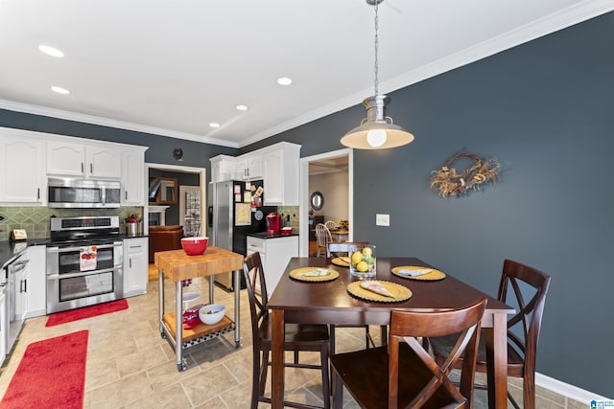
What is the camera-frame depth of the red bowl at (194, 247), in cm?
234.2
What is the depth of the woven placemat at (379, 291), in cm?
136.1
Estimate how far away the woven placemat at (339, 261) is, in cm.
206.4
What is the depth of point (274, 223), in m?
4.148
